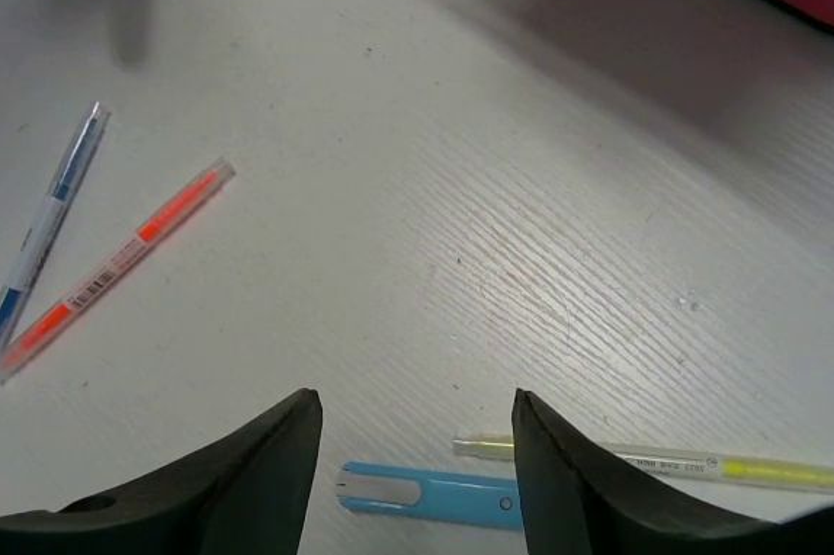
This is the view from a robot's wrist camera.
fingers to the light-blue marker near (34, 252) forward along the approach axis	12 cm
lateral correction for the light-blue marker near (34, 252)	Left
